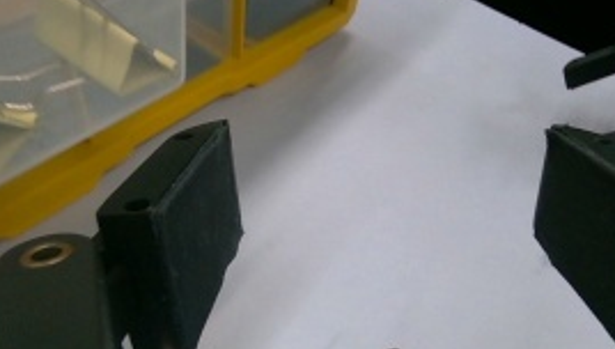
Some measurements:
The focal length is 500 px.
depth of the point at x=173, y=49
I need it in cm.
About 18.0 cm

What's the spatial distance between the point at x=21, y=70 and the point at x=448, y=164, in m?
About 0.284 m

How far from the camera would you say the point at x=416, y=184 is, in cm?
About 34.1 cm

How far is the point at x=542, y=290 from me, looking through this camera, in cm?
About 29.3 cm

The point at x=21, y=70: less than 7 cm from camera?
No

